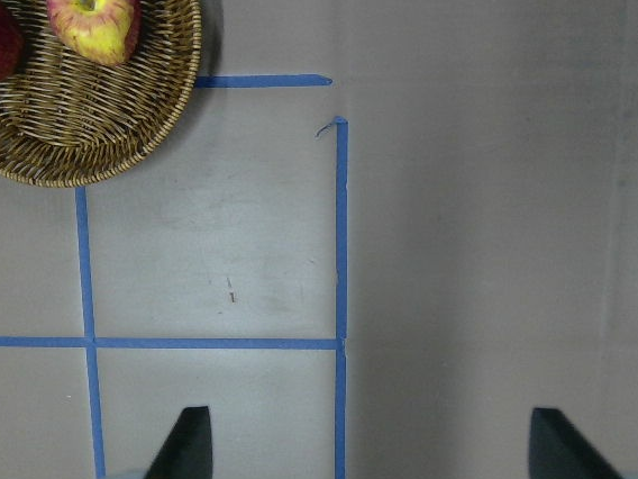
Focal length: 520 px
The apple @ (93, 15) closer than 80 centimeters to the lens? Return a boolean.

True

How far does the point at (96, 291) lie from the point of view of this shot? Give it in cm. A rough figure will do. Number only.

48

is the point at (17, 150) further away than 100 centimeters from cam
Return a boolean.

False

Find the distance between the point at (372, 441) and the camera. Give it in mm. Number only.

487

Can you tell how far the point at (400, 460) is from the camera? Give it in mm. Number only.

489

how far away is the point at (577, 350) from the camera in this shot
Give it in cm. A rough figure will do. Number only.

47

